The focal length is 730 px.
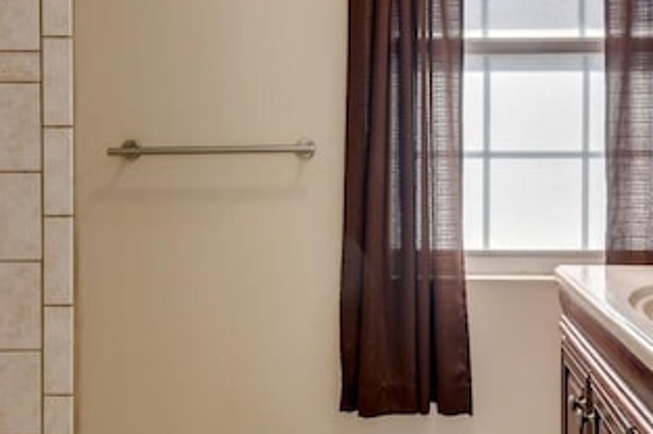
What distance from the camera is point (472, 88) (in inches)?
77.3

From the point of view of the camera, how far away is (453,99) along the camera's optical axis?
183 cm

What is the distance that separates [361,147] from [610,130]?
634 millimetres

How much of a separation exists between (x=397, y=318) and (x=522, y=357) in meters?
0.37

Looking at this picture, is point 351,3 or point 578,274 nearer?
point 578,274

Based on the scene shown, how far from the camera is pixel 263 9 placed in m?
1.92

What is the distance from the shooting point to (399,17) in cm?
182

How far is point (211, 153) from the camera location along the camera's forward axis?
6.40ft

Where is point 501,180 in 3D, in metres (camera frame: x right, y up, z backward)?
(0.49, 0.10, -2.00)

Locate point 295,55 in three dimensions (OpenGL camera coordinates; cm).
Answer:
(-8, 44, -193)

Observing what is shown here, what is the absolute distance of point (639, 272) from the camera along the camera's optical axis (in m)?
1.54

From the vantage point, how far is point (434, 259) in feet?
6.15

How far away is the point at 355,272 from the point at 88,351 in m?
0.77

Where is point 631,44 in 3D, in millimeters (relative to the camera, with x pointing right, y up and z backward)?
(768, 433, -1756)

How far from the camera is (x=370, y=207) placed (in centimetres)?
186

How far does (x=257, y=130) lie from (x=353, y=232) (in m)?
0.38

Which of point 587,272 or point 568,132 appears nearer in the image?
point 587,272

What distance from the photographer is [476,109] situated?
1.97 m

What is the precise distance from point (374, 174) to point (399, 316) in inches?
14.7

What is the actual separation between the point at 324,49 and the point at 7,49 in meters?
0.85
